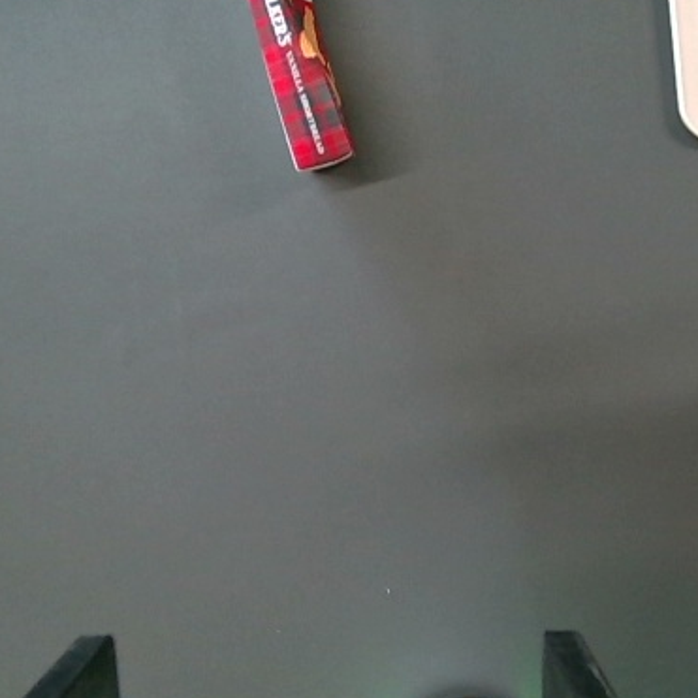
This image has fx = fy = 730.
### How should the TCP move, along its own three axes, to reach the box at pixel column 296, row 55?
left: 1.5 in, up: 8.9 in and forward: 14.0 in

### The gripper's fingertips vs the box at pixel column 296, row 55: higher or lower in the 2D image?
lower

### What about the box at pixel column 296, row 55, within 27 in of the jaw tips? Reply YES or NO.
YES

